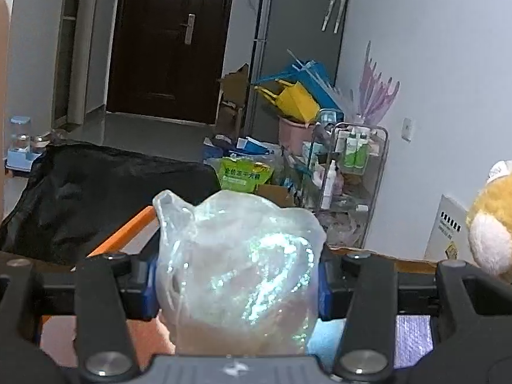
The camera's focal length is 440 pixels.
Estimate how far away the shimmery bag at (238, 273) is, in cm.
12.0
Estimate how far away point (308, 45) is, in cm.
278.0
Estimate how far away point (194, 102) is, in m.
4.65
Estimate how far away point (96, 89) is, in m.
4.27
